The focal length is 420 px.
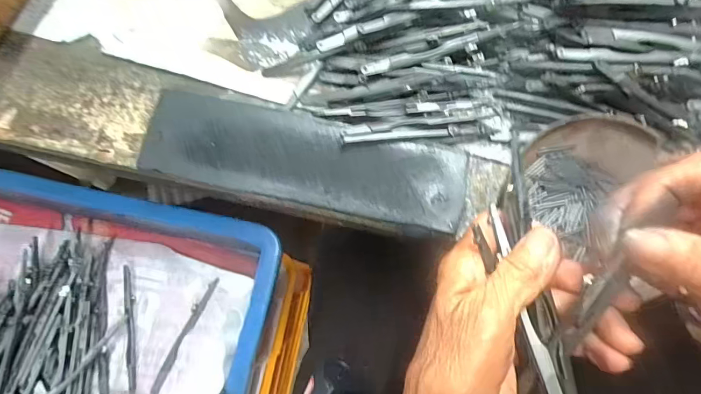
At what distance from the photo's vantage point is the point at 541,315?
0.21 metres

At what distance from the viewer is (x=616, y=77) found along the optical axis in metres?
0.26

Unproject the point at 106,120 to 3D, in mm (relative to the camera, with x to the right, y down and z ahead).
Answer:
(-172, -54, 292)

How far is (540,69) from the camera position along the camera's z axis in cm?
27.5

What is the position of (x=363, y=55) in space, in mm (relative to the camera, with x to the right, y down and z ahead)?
(9, -99, 288)

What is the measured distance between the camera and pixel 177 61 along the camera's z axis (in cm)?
29.8

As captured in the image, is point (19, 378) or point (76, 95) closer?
point (76, 95)

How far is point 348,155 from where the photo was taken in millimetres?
276

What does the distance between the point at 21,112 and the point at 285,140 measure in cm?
18.9

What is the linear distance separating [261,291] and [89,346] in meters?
0.17

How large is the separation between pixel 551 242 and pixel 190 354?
30.6 centimetres

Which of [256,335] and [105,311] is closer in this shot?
[256,335]

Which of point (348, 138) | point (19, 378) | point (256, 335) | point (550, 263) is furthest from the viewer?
point (19, 378)

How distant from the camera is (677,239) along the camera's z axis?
174 mm

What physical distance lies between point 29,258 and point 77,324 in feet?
0.23

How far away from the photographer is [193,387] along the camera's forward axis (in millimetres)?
357

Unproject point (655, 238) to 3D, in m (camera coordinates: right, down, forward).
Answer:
(0.128, 0.017, 0.176)

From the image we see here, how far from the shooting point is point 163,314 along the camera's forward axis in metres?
0.36

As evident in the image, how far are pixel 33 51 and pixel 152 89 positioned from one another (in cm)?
9.8

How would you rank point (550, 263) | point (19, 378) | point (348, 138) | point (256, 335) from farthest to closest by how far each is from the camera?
point (19, 378), point (256, 335), point (348, 138), point (550, 263)

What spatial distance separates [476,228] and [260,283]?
173mm

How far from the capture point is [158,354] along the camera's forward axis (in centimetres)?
35.7

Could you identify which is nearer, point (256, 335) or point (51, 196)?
point (256, 335)
